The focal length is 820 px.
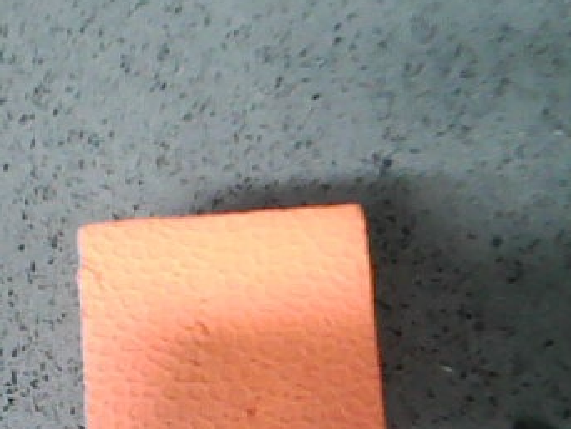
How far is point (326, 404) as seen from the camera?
0.536 feet

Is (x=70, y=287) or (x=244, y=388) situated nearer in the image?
(x=244, y=388)

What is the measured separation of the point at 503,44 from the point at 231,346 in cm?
13.0

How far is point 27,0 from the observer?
0.810ft

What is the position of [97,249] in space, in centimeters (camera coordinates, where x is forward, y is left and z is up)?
(17.1, 4.0, -0.7)

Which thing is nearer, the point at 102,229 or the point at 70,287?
the point at 102,229

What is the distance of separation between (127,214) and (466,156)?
9.8cm

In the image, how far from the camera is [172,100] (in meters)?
0.241

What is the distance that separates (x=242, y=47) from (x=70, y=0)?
54 mm

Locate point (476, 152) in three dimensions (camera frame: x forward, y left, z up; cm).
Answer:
(23.7, -5.3, 1.7)

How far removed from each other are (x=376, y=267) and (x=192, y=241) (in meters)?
0.076

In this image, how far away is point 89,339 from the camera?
0.167 m

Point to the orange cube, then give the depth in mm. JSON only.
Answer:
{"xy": [234, 359], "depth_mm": 165}

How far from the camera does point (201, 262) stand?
169 mm

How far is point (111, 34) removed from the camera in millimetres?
245

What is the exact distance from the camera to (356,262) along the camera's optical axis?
0.169 meters

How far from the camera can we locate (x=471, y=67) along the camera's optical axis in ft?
0.793

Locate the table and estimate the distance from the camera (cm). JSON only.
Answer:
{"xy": [540, 84], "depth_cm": 24.1}
